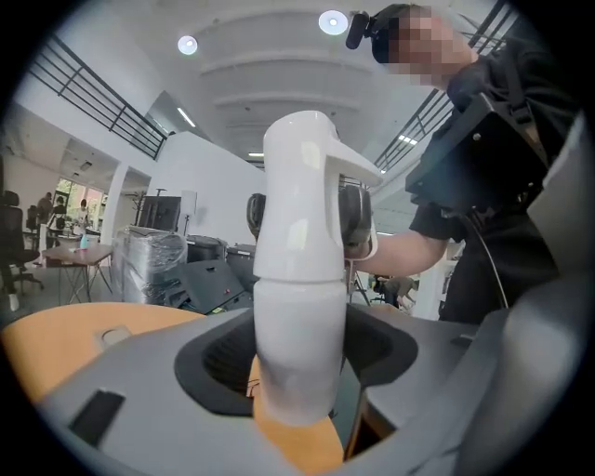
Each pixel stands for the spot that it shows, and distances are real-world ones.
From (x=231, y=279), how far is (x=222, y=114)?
7.540 meters

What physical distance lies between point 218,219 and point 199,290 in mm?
2249

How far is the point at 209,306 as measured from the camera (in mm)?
783

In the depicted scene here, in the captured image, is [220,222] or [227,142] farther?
[227,142]

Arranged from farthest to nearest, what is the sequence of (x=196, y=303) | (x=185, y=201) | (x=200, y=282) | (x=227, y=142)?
(x=227, y=142) → (x=185, y=201) → (x=200, y=282) → (x=196, y=303)

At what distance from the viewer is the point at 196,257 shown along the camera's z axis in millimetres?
1707

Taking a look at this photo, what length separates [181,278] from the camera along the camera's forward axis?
2.516 ft

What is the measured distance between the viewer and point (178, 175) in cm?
282.5

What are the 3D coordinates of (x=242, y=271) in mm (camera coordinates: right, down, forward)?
(-673, 443, 1637)

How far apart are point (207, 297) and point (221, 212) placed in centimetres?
231.2

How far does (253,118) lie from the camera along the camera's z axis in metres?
5.149

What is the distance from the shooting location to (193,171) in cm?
281.7

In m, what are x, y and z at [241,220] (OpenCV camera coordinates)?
(-1.113, -0.289, 2.695)

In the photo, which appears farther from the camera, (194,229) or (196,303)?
(194,229)

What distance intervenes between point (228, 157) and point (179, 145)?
1.952 metres

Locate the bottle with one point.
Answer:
[295, 344]

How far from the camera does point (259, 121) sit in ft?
17.415

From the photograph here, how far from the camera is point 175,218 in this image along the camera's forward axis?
7.620ft
